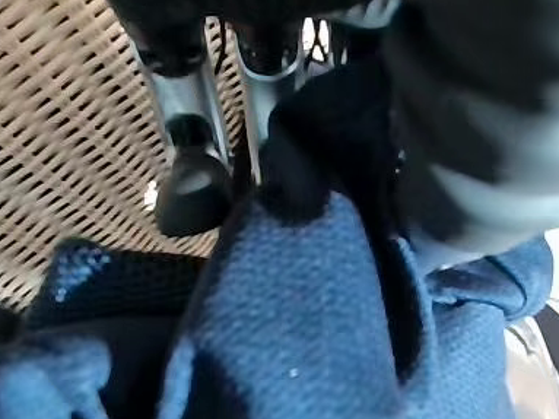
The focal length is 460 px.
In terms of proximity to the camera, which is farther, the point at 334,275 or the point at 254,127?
the point at 254,127

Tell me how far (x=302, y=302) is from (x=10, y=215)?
0.234 meters

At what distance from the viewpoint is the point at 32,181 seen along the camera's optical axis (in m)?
0.255

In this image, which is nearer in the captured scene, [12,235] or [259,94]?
[259,94]

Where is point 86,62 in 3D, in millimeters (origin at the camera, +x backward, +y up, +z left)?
(-243, 70, 94)

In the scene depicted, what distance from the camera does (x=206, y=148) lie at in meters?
0.128

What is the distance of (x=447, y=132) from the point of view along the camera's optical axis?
0.066m

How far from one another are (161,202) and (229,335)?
6.6 cm

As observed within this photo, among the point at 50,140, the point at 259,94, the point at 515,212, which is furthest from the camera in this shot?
the point at 50,140

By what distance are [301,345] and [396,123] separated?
0.039m

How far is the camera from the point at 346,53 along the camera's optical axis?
109 mm

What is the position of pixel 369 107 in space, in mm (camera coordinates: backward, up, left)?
(-88, 18, -17)

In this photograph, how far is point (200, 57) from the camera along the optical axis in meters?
0.114

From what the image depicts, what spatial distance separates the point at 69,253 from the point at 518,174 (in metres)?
0.079

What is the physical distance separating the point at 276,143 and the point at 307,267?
2.8 centimetres

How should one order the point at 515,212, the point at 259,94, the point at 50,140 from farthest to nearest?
the point at 50,140 > the point at 259,94 > the point at 515,212

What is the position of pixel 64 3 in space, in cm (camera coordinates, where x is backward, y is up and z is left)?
(-22.7, 9.0, 9.6)

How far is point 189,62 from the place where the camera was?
0.367 ft

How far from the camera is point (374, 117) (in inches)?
3.42

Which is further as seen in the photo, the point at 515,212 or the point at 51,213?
the point at 51,213

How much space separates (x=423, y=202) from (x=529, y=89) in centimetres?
2.4

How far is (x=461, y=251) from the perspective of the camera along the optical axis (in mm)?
78

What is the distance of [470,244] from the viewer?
7.6cm
